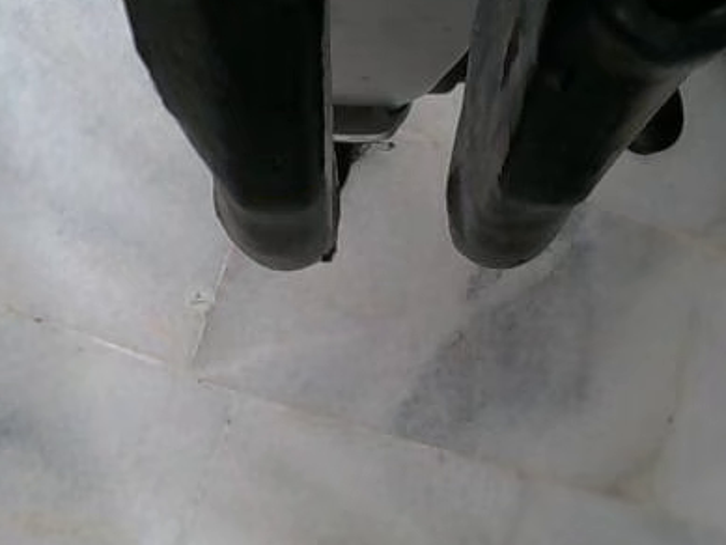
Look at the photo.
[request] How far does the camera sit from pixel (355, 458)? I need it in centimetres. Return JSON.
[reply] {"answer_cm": 60.6}
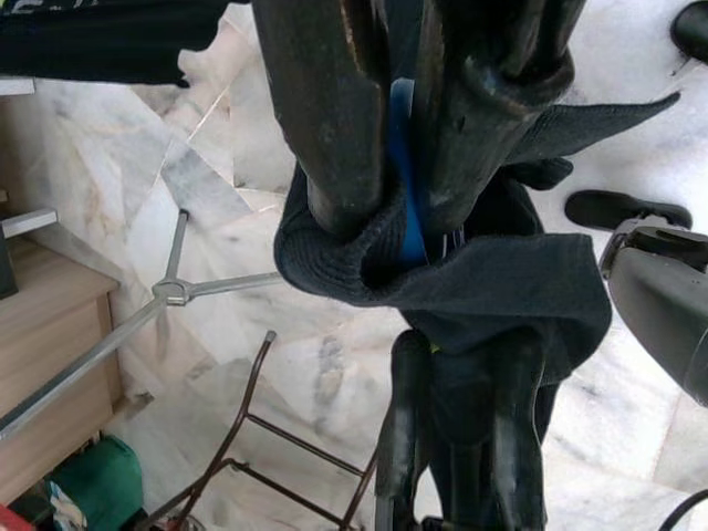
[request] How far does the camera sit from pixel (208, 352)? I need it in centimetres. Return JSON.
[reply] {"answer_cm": 129.0}
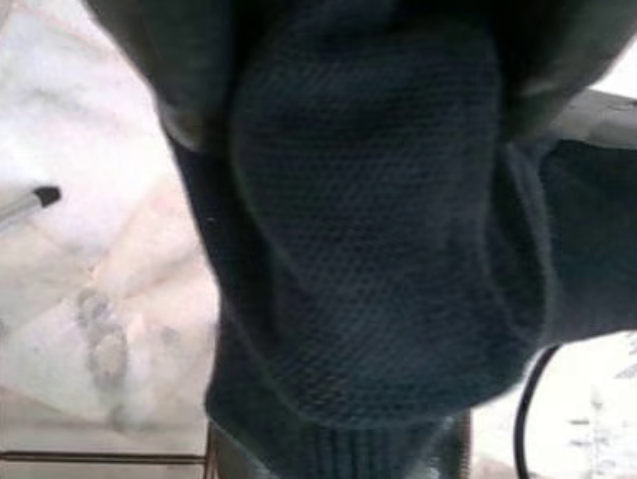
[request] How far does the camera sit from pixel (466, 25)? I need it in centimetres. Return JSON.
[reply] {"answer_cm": 7.5}
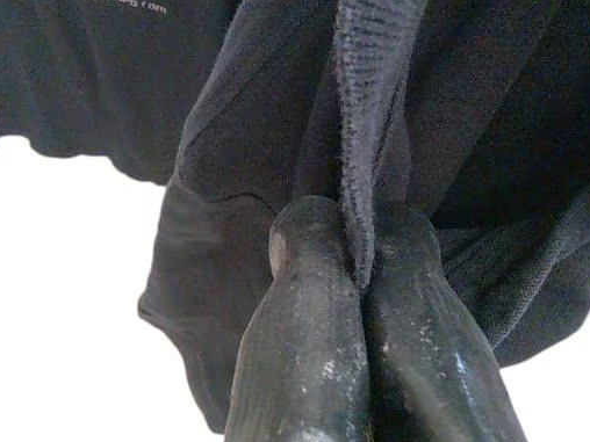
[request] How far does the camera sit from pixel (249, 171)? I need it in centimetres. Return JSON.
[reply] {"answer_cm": 13.0}
